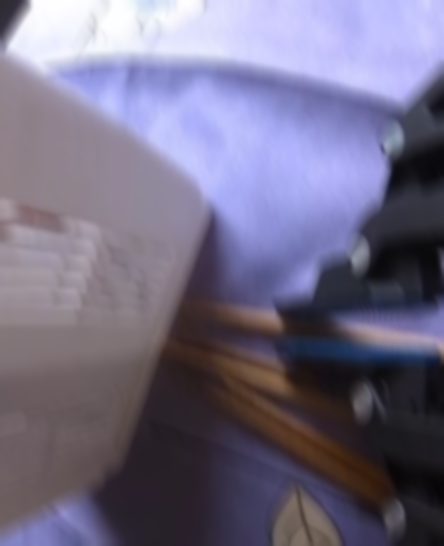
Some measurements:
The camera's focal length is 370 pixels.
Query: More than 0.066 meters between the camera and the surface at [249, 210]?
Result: yes
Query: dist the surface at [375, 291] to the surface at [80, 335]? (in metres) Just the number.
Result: 0.077
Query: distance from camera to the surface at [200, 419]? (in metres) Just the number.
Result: 0.137
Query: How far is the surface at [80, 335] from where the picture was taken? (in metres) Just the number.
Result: 0.096
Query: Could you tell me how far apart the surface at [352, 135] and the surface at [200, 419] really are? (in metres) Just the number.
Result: 0.125
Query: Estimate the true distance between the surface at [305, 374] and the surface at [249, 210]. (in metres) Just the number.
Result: 0.063
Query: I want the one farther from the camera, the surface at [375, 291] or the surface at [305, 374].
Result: surface at [305, 374]
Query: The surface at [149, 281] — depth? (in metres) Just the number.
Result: 0.120
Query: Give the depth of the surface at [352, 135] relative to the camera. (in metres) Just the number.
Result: 0.128
